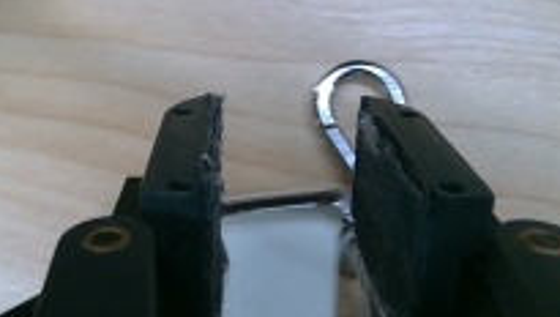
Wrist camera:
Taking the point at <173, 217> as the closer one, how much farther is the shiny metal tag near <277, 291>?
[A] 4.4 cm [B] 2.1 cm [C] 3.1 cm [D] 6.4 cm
D
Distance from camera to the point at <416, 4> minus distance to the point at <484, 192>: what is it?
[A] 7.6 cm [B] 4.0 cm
A
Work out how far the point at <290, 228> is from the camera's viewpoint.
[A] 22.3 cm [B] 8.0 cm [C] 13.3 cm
C
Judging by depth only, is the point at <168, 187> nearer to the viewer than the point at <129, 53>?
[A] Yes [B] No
A
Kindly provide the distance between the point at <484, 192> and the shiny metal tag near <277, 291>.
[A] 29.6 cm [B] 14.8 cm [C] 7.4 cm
C
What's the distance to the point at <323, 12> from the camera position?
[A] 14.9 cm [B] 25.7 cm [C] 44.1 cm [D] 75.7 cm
A
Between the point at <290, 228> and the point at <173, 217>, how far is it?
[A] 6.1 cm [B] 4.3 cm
A
